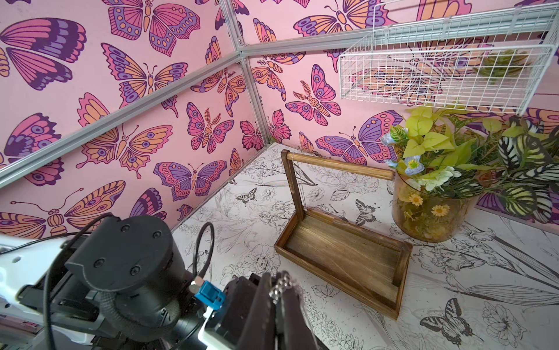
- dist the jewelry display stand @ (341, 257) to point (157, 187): 65.8 centimeters.
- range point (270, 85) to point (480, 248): 79.0 centimeters.
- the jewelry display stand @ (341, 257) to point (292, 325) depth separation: 44.7 centimeters.
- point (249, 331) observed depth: 6.2 centimeters.
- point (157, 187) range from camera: 72.2 centimeters.
